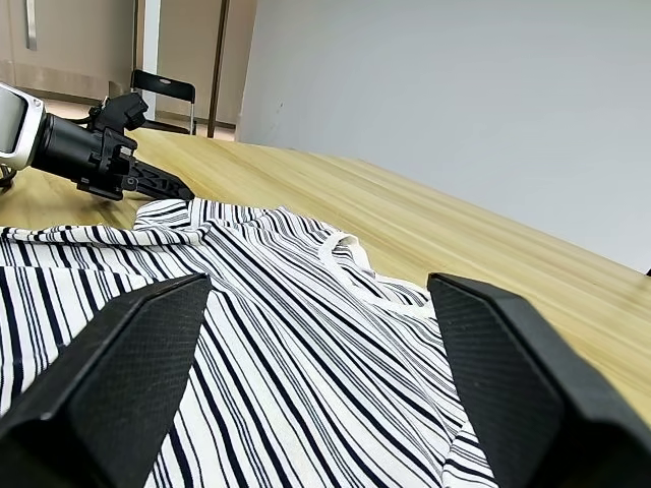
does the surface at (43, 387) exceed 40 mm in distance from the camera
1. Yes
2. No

1. Yes

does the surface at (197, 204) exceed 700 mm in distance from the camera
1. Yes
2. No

2. No

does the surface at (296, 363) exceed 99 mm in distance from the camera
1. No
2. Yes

2. Yes

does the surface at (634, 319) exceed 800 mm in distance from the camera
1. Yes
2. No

2. No

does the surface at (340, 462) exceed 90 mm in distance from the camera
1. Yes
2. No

1. Yes

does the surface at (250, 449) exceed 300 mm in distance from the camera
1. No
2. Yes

1. No

